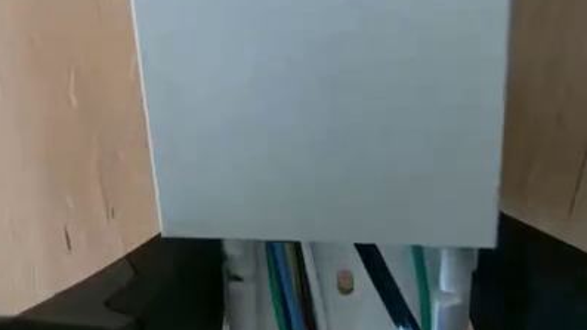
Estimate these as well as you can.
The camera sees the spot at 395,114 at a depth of 6.7 cm.
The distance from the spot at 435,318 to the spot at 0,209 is 12.6 cm.
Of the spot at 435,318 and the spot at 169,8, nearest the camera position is the spot at 169,8.
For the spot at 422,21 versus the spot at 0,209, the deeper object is the spot at 0,209.
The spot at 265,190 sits 7.2 cm from the camera.
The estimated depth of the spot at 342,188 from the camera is 7.1 cm.
